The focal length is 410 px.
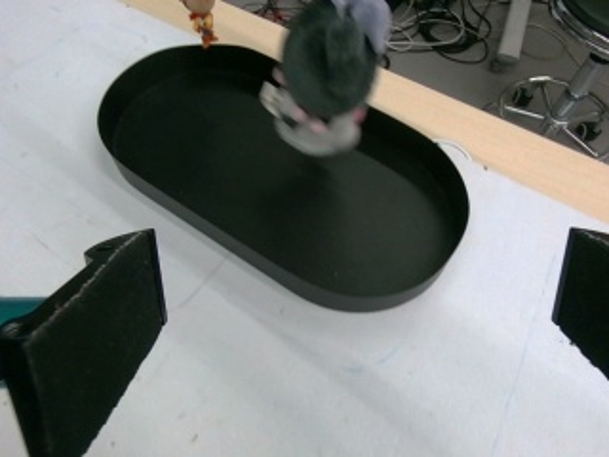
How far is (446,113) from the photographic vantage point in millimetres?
393

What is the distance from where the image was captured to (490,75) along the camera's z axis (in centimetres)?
131.3

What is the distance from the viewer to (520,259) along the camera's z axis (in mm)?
295

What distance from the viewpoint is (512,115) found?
113.2 cm

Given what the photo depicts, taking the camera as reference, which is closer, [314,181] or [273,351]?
[273,351]

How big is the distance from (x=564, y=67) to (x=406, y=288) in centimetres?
145.7

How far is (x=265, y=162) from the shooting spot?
332 millimetres

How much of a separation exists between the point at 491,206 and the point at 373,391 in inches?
6.74

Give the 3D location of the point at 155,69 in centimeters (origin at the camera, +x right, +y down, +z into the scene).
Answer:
(-12.9, -13.8, 35.9)

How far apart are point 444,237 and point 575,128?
104.9cm

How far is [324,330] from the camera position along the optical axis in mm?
263

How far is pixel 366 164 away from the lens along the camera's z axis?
33.3cm

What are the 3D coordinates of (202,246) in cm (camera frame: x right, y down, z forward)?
(-7.1, 1.3, 29.1)

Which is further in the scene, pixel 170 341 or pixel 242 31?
pixel 242 31

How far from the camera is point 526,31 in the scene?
144.9 cm

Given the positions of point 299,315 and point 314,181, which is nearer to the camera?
point 299,315

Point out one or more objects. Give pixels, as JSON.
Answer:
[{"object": "tray", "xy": [196, 204]}]

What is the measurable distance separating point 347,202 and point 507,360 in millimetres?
152
